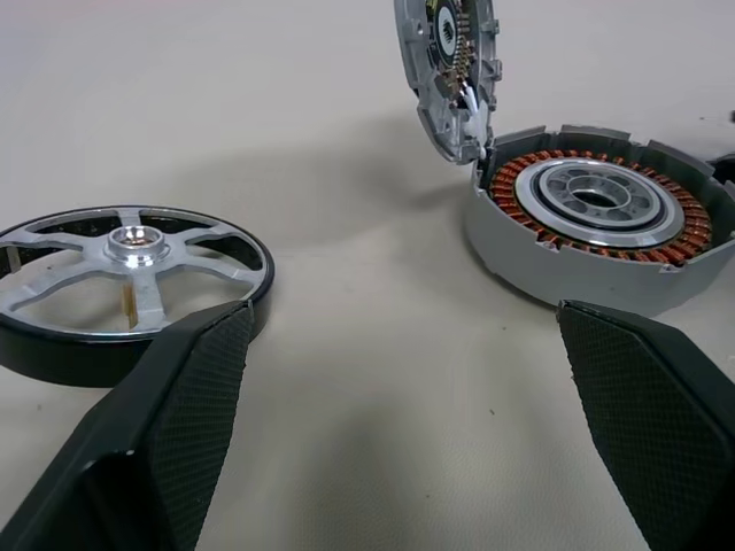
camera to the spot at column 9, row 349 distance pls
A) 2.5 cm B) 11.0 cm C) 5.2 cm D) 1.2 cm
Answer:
B
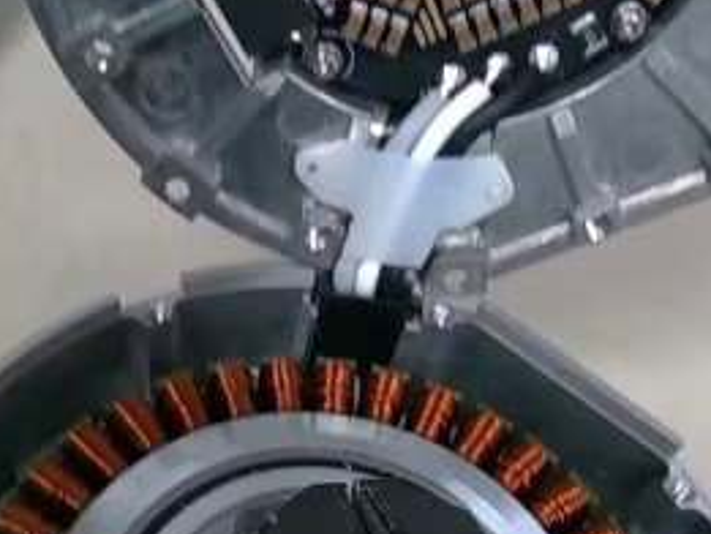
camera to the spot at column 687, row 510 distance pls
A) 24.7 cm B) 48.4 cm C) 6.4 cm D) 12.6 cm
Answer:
D
